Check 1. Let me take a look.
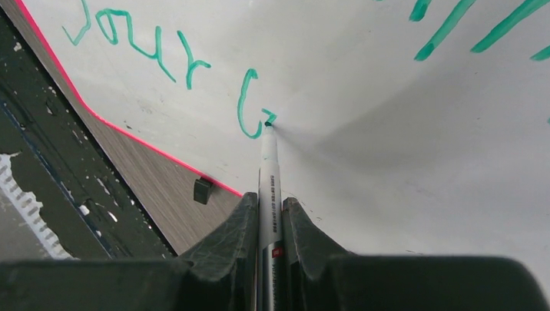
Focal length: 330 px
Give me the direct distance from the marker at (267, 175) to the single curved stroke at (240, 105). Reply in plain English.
The Euclidean distance from the marker at (267, 175) to the single curved stroke at (240, 105) measures 5.4 cm.
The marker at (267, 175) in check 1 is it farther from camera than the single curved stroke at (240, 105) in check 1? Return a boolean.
false
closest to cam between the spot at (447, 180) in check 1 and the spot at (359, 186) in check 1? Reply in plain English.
Of the spot at (447, 180) in check 1 and the spot at (359, 186) in check 1, the lower depth value goes to the spot at (447, 180) in check 1.
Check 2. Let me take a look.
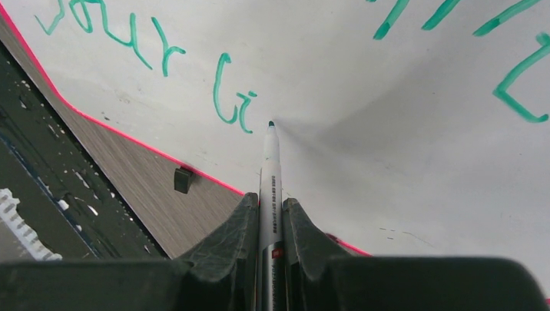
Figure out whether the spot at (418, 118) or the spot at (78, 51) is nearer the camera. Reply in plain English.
Between the spot at (78, 51) and the spot at (418, 118), the one that comes first in depth is the spot at (418, 118).
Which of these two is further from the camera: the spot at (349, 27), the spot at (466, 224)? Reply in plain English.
Seen from the camera, of the spot at (349, 27) and the spot at (466, 224) the further one is the spot at (466, 224).
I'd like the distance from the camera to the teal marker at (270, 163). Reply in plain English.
From where the picture was taken, the teal marker at (270, 163) is about 15.4 cm away.
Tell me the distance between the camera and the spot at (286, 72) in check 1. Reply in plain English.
The spot at (286, 72) in check 1 is at a depth of 14.8 cm.
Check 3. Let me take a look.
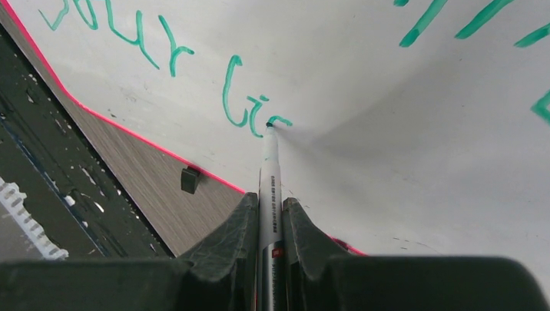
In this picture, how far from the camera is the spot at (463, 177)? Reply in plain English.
By my estimate, the spot at (463, 177) is 15.0 cm from the camera.
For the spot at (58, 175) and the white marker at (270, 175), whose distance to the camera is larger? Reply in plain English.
When the spot at (58, 175) and the white marker at (270, 175) are compared by camera distance, the farther is the spot at (58, 175).
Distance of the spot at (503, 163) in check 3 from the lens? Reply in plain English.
The range from the camera to the spot at (503, 163) in check 3 is 13.3 cm.
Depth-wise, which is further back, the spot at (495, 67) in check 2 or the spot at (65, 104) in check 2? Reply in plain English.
Out of the spot at (495, 67) in check 2 and the spot at (65, 104) in check 2, the one further from the camera is the spot at (65, 104) in check 2.
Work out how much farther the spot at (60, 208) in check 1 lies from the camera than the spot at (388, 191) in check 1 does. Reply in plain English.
The front-to-back separation from the spot at (388, 191) in check 1 back to the spot at (60, 208) in check 1 is 17.3 cm.
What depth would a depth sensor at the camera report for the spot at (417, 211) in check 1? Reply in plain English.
The distance from the camera to the spot at (417, 211) in check 1 is 18.5 cm.
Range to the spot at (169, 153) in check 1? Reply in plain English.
Relative to the camera, the spot at (169, 153) in check 1 sits at a depth of 29.6 cm.
